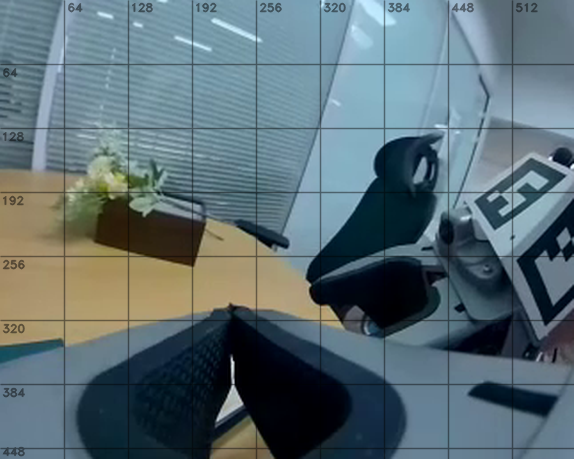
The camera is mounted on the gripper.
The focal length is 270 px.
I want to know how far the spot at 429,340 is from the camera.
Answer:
approx. 14.2 centimetres
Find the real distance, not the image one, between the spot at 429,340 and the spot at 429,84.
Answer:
approx. 218.8 centimetres
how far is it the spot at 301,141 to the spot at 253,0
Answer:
approx. 62.6 centimetres
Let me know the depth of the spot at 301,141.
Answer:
approx. 119.0 centimetres
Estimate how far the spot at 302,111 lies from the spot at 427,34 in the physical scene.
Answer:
approx. 128.8 centimetres
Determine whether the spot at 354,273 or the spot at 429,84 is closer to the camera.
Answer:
the spot at 354,273
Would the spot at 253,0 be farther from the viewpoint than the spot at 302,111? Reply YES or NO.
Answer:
NO
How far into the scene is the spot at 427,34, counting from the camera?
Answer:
approx. 152.9 centimetres
